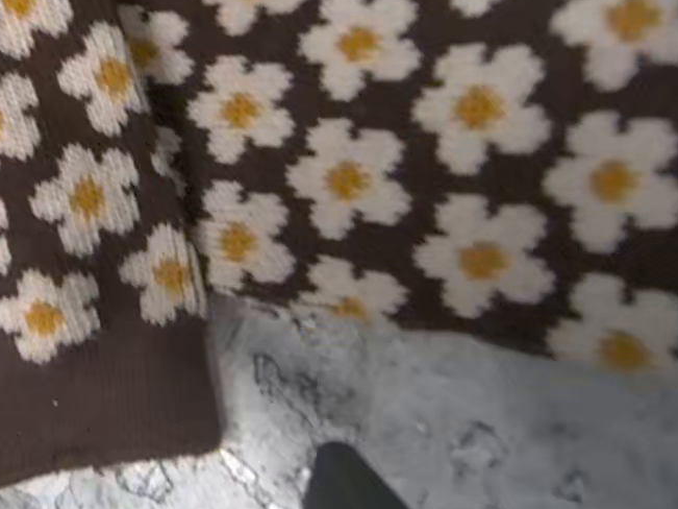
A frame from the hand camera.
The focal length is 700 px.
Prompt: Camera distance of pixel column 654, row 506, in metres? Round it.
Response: Roughly 0.15 metres

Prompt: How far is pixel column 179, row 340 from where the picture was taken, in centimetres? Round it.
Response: Roughly 15 centimetres

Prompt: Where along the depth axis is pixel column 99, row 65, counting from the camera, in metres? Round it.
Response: Roughly 0.13 metres

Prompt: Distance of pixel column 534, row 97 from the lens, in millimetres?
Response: Roughly 137 millimetres

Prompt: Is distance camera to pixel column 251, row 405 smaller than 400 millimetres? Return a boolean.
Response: True

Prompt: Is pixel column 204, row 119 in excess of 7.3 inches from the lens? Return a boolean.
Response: False

